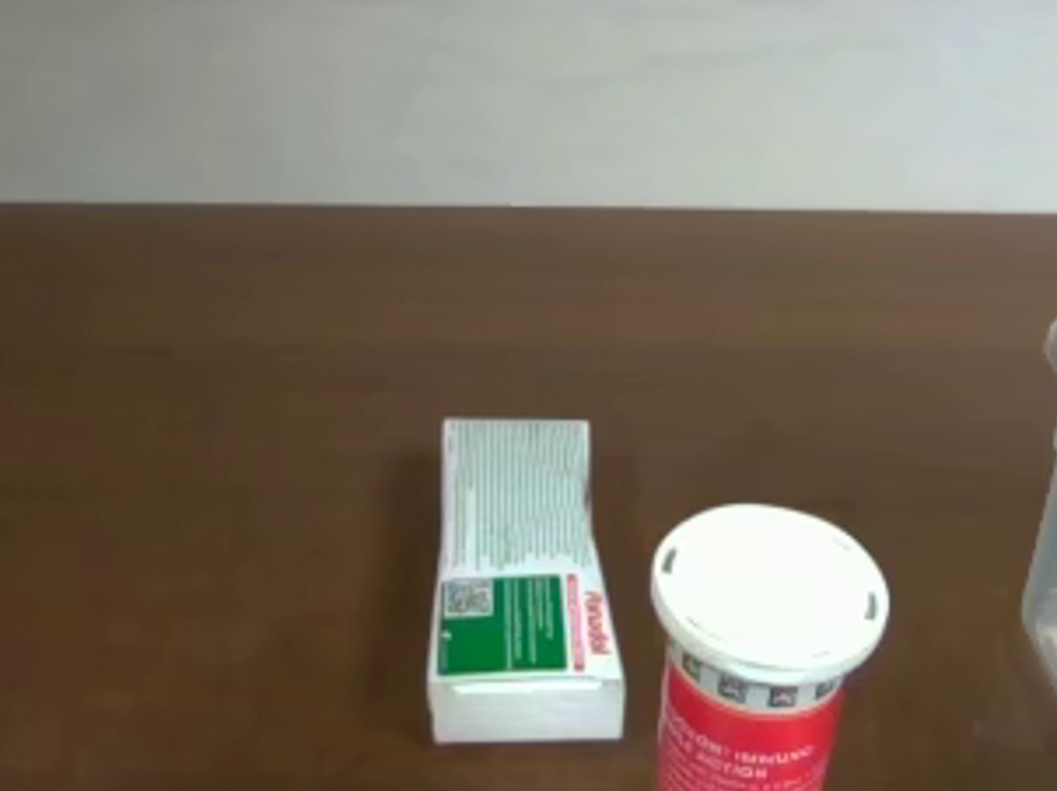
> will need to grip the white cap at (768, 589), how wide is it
33 mm
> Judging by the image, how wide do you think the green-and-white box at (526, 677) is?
45 mm
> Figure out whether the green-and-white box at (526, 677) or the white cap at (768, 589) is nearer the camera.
the white cap
